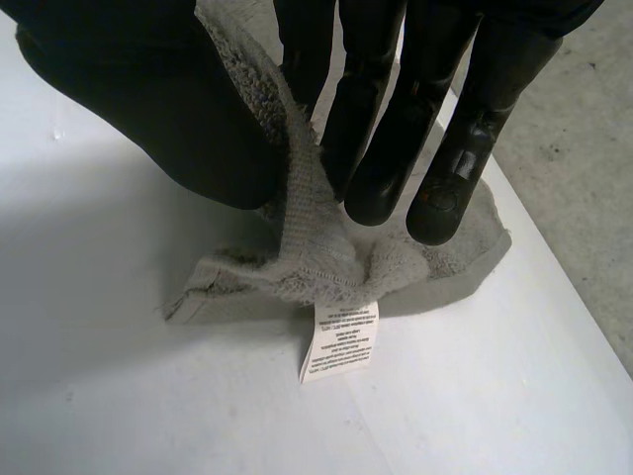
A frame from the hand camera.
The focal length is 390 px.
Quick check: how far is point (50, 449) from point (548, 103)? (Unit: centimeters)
66.6 cm
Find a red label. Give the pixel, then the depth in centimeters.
not in frame
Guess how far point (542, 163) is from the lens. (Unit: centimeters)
58.0 cm
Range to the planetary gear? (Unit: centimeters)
planetary gear not visible
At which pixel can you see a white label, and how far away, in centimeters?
(338, 341), 17.5 cm
